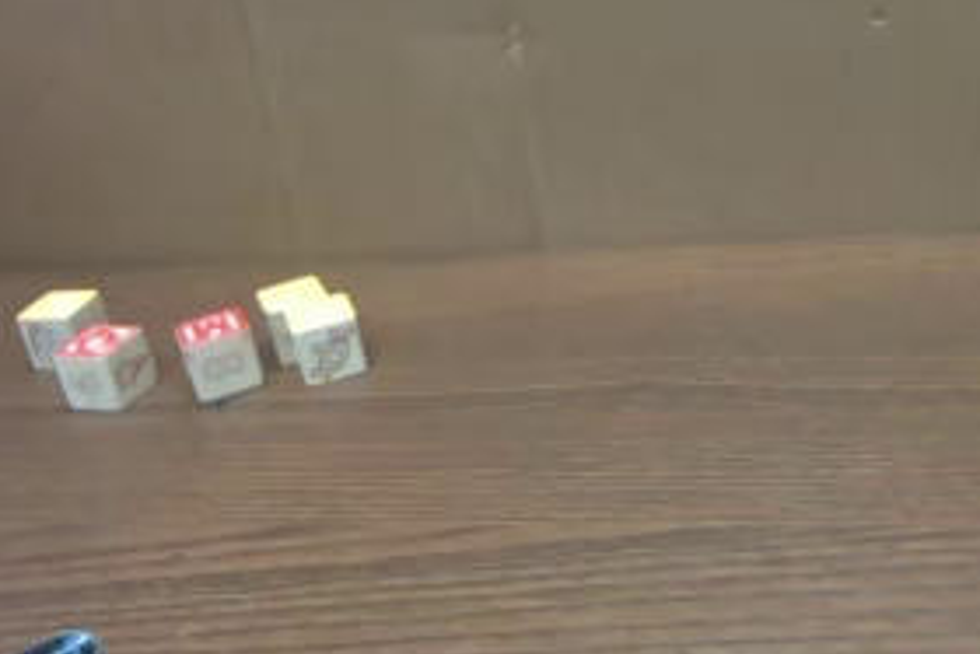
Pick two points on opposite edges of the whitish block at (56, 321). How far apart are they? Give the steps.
Real size ≈ 4.1 cm
Opposite edges: (27, 348), (93, 290)
Apparent size = √((93 − 27)² + (348 − 290)²) = 88 px
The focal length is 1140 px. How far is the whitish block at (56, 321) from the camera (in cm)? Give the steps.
Depth = focal length × real size / apparent size = 1140 × 4.1 / 88 = 53.1 cm
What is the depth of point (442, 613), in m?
0.383
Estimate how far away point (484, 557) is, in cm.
40.7
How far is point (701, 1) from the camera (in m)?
0.579
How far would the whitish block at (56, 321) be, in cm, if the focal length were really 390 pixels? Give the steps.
Depth = focal length × real size / apparent size = 390 × 4.1 / 88 = 18.2 cm
